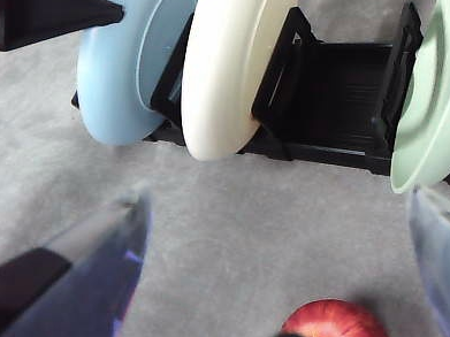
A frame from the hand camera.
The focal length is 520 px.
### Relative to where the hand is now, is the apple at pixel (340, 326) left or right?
Right

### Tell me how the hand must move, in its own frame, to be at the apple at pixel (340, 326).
Right by 3.6 cm; down by 17.2 cm; forward by 13.1 cm

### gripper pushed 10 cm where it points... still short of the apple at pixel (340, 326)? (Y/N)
Y

